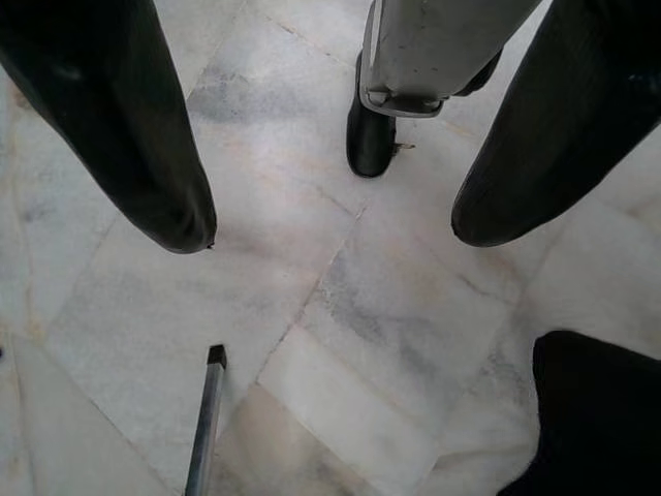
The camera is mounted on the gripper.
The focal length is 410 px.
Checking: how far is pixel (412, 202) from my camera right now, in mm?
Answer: 621 millimeters
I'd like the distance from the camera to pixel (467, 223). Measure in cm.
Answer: 10.0 centimeters
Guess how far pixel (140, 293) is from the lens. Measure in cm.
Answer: 64.4 centimeters
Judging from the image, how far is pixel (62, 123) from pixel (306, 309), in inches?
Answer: 22.8 inches
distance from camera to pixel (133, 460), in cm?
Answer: 65.0 centimeters
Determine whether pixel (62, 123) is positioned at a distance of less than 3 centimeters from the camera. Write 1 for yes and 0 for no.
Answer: 0
